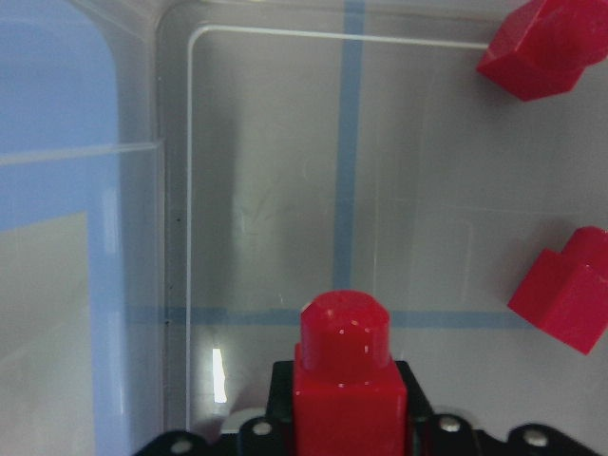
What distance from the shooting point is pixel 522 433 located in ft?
0.347

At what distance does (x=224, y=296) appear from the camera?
9.36 inches

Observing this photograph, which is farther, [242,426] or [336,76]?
[336,76]

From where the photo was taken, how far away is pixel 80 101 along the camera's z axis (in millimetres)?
198

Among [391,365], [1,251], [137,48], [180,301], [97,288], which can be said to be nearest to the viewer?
[1,251]

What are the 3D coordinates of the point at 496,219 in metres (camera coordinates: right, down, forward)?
(0.101, -0.005, 0.236)

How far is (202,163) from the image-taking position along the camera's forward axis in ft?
0.734

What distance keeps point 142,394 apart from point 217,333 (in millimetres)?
48

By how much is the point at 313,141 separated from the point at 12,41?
0.462 feet

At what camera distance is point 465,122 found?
0.738 feet

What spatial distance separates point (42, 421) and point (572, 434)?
0.280 m

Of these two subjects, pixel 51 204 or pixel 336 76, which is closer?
pixel 51 204

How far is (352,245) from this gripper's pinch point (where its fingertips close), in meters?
0.090

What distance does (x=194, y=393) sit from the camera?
248 mm

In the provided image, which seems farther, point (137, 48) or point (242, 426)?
point (137, 48)

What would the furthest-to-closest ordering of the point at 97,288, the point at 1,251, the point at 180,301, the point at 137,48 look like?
the point at 180,301 > the point at 137,48 > the point at 97,288 > the point at 1,251

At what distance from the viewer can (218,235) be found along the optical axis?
231 millimetres

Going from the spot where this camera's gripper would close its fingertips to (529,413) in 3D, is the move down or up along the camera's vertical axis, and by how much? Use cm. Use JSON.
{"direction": "down", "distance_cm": 5.1}

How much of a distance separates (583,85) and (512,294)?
0.378ft

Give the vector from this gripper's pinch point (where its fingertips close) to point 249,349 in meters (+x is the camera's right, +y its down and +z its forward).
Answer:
(-0.044, 0.009, 0.084)

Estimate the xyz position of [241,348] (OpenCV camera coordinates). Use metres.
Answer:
(-0.036, 0.065, 0.244)

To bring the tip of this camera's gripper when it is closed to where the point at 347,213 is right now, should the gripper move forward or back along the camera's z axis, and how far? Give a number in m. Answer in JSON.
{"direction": "forward", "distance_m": 0.071}

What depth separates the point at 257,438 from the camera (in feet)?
0.355

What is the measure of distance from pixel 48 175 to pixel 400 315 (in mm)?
182

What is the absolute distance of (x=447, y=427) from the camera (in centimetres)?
11.0

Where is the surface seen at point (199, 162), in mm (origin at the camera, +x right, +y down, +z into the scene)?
(-55, -34, 224)

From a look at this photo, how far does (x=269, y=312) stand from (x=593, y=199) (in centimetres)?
18.4
